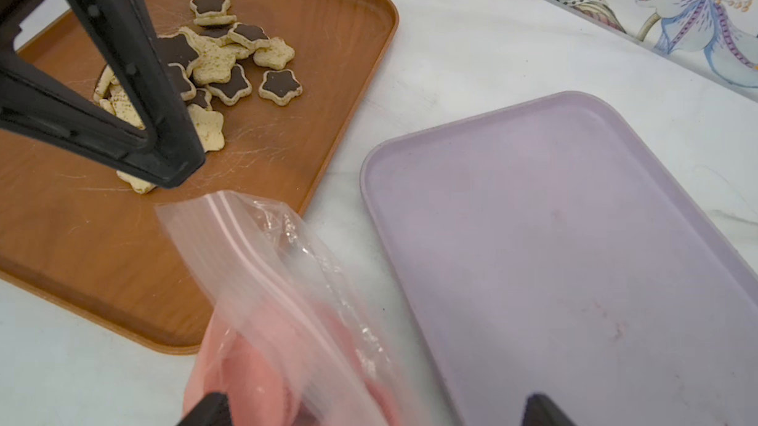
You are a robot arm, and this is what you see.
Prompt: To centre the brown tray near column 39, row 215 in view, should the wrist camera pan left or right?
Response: Left.

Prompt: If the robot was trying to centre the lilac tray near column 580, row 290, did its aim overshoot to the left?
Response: Yes.

